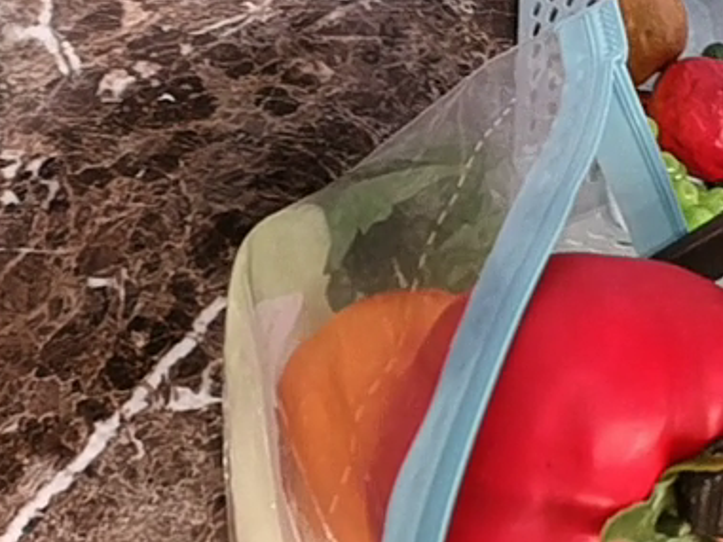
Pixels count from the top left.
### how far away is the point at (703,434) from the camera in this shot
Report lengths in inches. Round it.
3 in, roughly.

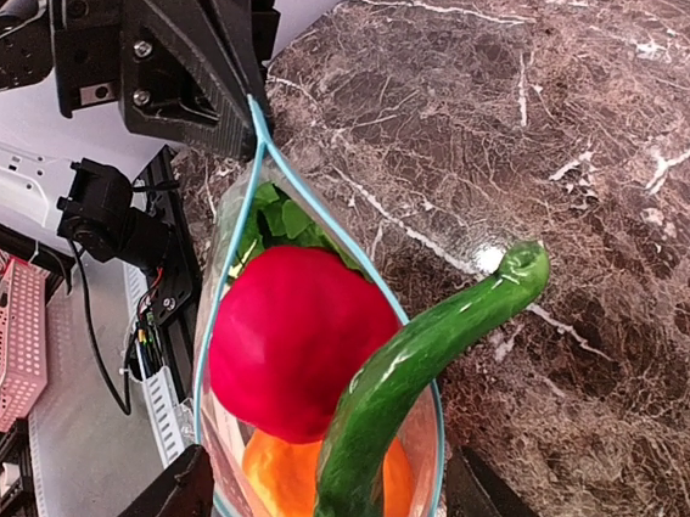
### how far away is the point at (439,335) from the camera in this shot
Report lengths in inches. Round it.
4 in, roughly.

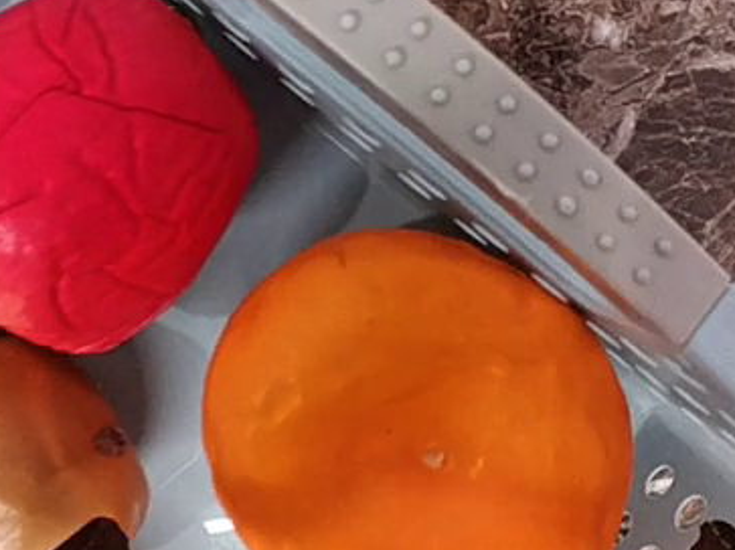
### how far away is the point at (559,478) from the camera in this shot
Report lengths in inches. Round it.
4 in, roughly.

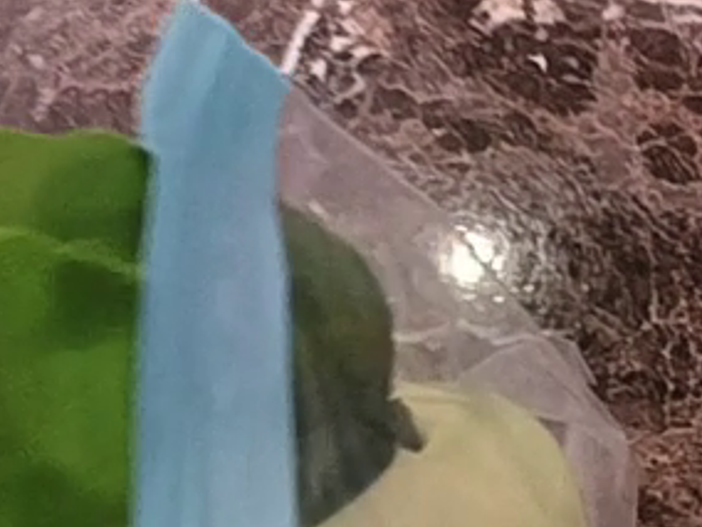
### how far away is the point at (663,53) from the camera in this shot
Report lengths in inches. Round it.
8 in, roughly.

